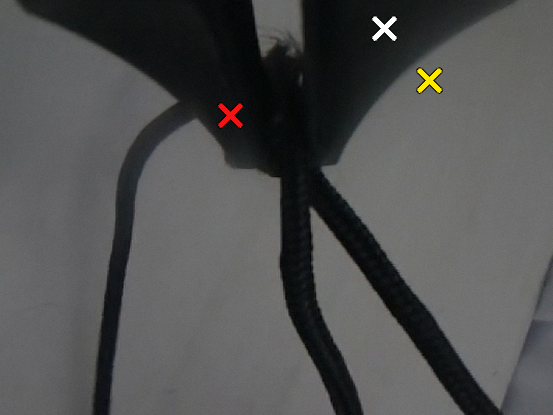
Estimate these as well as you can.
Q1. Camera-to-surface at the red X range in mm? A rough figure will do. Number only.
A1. 91

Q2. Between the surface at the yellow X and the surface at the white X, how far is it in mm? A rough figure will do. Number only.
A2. 334

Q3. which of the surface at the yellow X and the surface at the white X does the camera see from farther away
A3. surface at the yellow X

